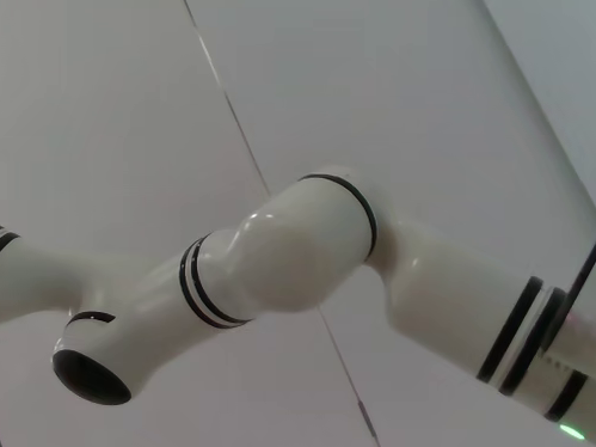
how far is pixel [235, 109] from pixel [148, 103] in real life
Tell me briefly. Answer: That's roughly 4.6 in.
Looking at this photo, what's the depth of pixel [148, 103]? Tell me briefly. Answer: Looks like 37.9 in.
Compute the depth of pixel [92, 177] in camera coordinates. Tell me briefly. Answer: Maybe 36.5 in.
